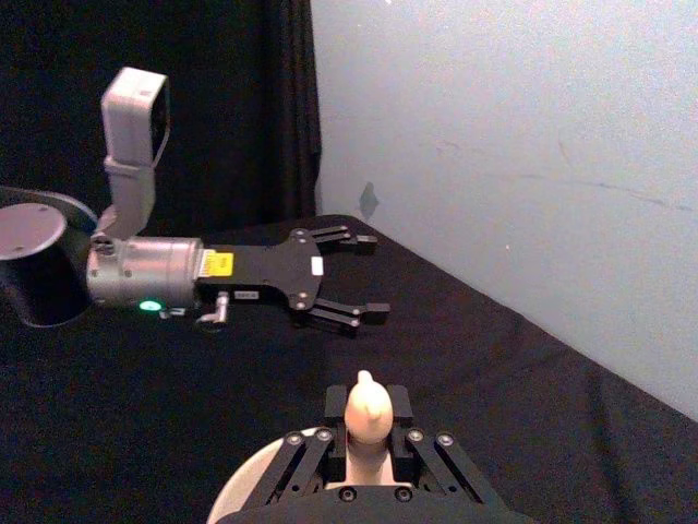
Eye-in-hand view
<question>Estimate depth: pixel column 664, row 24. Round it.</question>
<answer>34 cm</answer>
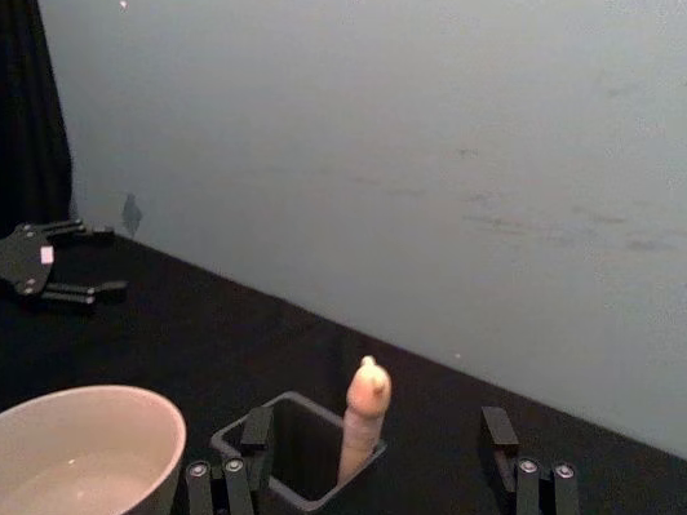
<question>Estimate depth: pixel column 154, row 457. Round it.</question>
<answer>33 cm</answer>
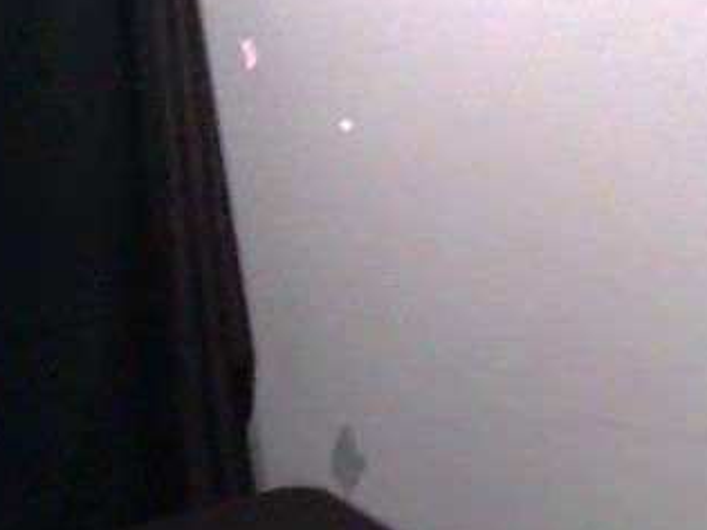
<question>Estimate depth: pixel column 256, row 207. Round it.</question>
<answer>97 cm</answer>
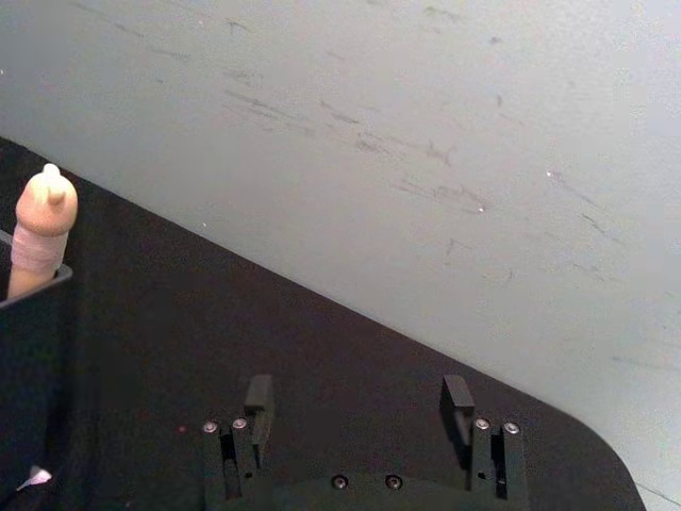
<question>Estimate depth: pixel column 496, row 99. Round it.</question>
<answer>35 cm</answer>
